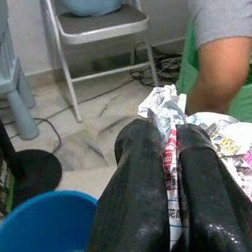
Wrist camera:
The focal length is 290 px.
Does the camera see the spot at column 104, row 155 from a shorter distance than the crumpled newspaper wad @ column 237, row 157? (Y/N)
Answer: N
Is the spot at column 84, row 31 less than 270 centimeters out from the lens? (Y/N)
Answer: Y
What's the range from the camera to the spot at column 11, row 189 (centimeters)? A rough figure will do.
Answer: approx. 98 centimeters
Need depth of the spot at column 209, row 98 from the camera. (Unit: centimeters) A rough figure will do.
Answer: approx. 70 centimeters
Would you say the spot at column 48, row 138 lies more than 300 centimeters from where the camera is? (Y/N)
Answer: N
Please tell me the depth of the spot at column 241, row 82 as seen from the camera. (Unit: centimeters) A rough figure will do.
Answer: approx. 67 centimeters
